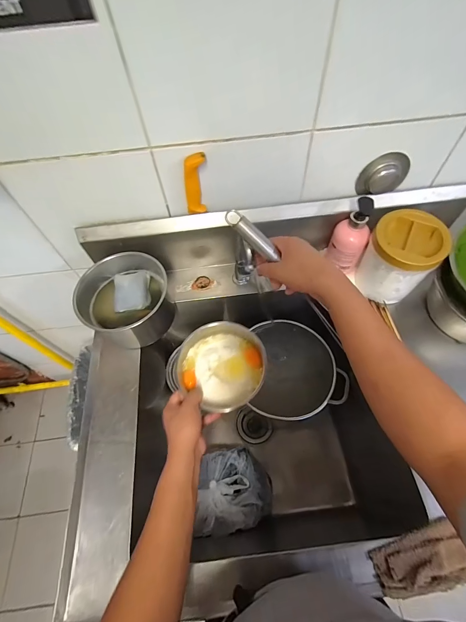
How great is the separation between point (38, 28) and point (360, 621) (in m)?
0.795

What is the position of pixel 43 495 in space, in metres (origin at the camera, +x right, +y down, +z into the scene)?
(-0.942, 0.914, 1.421)

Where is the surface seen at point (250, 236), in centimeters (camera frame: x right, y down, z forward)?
(2.6, -10.8, 41.8)

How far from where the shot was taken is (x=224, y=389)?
0.553 meters

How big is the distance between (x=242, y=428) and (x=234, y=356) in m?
0.452

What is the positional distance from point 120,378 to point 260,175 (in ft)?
1.757

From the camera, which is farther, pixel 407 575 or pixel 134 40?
pixel 407 575

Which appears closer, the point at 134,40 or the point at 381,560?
the point at 134,40

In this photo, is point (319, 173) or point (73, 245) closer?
point (319, 173)

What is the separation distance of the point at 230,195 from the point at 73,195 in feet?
1.100

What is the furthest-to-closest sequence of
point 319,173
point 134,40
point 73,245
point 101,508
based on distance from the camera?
point 73,245
point 319,173
point 101,508
point 134,40

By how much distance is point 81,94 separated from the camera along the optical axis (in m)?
0.459

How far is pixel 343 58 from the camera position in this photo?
0.724m

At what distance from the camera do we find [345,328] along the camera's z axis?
37.5cm

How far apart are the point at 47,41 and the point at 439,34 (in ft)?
2.380

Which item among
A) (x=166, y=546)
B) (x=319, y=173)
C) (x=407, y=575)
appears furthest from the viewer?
(x=319, y=173)

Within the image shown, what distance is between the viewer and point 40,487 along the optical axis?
1.427m

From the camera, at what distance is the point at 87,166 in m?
0.558

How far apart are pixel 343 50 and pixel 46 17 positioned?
0.669 metres

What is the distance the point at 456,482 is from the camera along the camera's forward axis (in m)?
0.291

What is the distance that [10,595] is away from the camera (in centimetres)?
121.6

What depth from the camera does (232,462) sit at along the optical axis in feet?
2.598

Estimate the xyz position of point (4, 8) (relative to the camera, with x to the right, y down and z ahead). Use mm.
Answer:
(-293, -387, 366)
